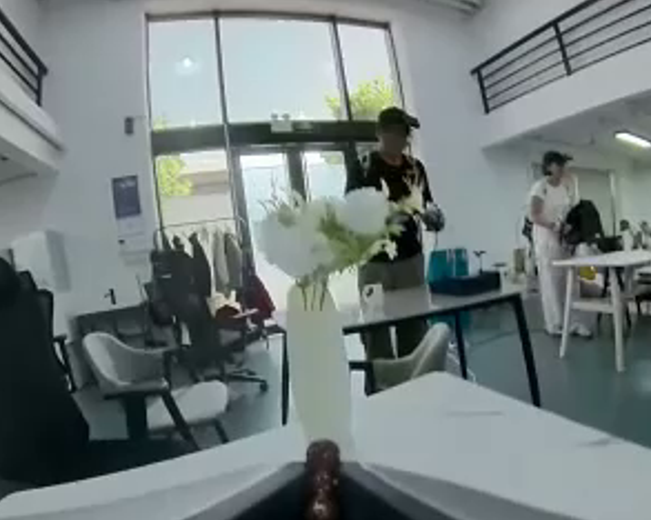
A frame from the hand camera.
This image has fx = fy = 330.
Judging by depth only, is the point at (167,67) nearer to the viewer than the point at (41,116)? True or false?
false

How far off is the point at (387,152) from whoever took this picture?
about 5.9 feet

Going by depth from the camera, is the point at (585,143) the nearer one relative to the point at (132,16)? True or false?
false

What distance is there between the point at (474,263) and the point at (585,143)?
about 9.5 feet

